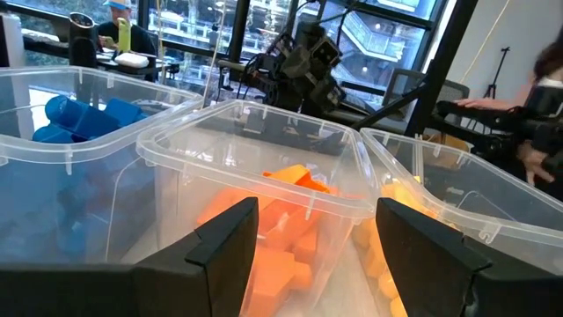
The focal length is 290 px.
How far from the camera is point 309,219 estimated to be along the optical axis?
0.204m

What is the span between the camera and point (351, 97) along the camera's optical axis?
122.7cm

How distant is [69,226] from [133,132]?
0.088m

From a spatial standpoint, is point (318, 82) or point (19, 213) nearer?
point (19, 213)

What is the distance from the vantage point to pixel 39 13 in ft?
9.747

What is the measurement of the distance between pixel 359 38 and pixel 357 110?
2772 mm

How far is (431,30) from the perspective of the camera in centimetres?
324.9

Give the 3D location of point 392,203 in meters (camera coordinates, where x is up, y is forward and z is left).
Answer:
(-0.014, 0.096, -0.037)

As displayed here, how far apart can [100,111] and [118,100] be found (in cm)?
2.8

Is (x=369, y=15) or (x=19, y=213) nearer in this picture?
(x=19, y=213)

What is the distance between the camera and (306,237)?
0.216 meters

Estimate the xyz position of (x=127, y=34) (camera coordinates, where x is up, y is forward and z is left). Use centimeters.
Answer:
(98.0, 218.1, 120.7)

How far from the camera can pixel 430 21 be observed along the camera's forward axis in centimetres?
328.3

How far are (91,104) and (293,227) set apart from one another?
0.354 metres

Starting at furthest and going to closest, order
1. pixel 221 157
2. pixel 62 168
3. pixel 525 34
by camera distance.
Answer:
1. pixel 525 34
2. pixel 221 157
3. pixel 62 168

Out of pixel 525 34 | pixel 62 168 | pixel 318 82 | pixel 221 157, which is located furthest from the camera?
pixel 525 34

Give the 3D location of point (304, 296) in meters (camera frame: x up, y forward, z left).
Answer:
(-0.123, 0.260, -0.019)

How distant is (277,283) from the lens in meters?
0.243

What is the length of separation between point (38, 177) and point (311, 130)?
1.052ft

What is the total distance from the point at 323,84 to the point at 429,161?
254mm

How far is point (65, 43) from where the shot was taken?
1.954 m

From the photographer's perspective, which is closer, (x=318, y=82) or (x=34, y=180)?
(x=34, y=180)

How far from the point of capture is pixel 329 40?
584 millimetres
